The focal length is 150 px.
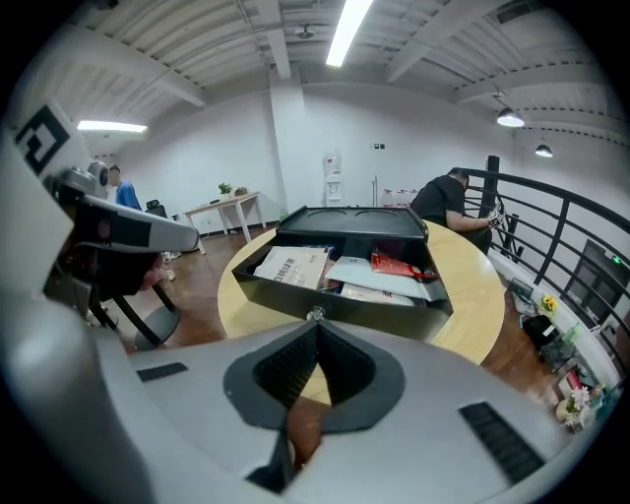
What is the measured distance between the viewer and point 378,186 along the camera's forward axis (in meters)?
2.587

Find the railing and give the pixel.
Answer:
[557, 239]

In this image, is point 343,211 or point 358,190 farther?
point 358,190

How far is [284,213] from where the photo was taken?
2.845 meters

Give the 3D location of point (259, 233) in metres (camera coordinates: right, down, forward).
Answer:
(-1.026, -0.279, 2.604)

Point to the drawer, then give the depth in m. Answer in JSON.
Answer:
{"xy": [340, 281], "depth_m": 0.178}

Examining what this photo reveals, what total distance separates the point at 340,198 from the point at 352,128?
4.307 feet

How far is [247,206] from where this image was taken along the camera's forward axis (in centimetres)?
272.0

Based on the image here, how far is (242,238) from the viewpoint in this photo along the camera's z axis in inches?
98.84

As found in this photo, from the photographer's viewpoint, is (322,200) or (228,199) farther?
(322,200)

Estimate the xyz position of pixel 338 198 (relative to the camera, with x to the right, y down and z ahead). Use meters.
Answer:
(0.383, -0.868, 2.450)

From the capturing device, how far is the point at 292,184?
8.036ft

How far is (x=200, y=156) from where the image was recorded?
217.7 cm

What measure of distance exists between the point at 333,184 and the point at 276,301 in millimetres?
2500

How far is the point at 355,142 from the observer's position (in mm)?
2266

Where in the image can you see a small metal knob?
[315, 316]

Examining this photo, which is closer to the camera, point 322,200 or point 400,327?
point 400,327

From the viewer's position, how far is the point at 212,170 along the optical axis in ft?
7.678

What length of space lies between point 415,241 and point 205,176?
350.0 centimetres

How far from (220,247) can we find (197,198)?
137.0 centimetres
